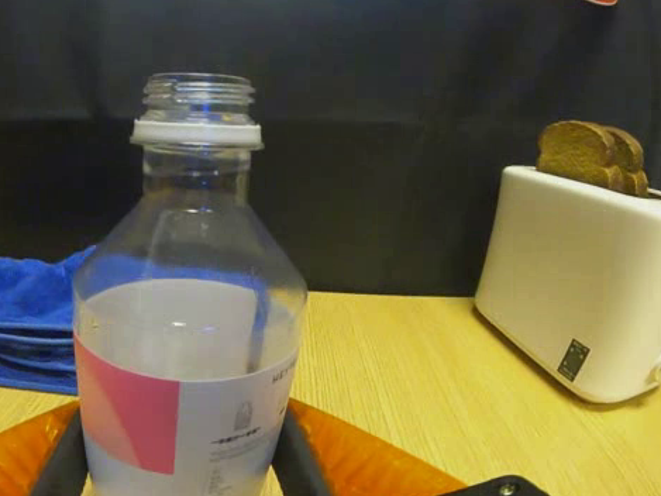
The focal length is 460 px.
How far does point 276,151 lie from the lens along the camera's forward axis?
401 millimetres

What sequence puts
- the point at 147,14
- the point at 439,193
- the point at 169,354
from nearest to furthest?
the point at 169,354 < the point at 147,14 < the point at 439,193

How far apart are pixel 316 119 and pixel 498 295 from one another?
0.822 ft

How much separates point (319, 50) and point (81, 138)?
0.25 metres

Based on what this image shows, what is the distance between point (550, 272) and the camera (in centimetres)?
33.7

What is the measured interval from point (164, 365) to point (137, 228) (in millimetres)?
36

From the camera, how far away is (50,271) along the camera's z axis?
0.29 metres

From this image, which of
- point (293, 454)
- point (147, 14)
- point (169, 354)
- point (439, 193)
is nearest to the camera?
point (169, 354)

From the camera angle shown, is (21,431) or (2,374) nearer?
(21,431)

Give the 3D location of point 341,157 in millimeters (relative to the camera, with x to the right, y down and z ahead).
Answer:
(13, -93, 410)

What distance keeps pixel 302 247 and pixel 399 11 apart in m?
0.27

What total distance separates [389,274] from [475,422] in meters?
0.22

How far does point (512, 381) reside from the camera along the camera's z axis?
0.33m

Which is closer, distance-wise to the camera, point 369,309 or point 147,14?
point 147,14

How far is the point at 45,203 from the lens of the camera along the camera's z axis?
0.39 m

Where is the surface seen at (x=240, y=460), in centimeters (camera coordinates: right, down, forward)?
(-2.0, 6.6, 11.1)

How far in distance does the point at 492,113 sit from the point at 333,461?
1.306 ft

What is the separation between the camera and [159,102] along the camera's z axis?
0.301ft

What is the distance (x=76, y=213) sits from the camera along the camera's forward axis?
0.40 m

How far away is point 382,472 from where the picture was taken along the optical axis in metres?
0.11

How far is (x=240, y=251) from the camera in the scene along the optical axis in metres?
0.10

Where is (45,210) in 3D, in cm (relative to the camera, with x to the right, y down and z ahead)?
(-28.9, -4.1, 39.6)

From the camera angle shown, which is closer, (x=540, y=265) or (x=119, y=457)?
(x=119, y=457)
